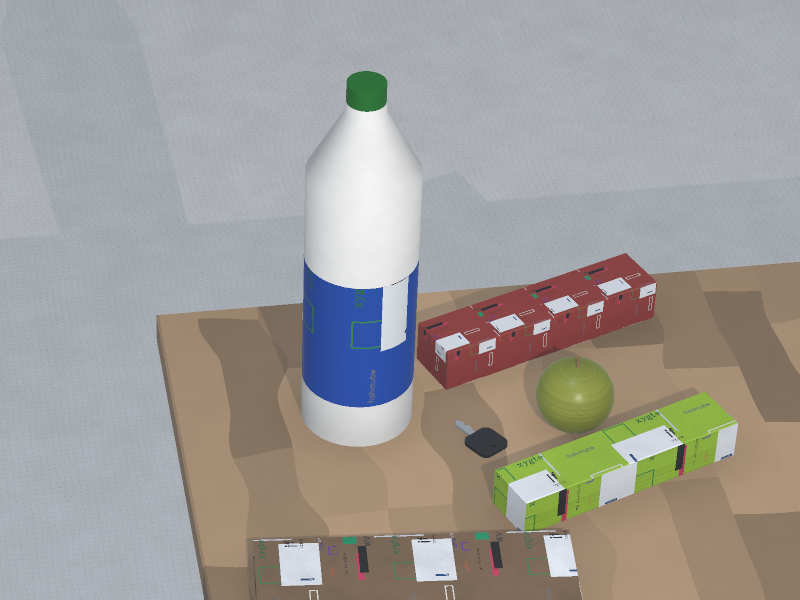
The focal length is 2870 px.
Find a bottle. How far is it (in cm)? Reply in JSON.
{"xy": [360, 273], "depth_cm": 214.2}
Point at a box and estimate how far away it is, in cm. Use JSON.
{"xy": [535, 320], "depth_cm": 231.8}
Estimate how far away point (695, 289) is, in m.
2.422
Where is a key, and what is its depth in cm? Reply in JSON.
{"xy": [482, 440], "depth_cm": 225.1}
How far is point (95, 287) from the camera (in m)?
3.531
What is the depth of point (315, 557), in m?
2.120
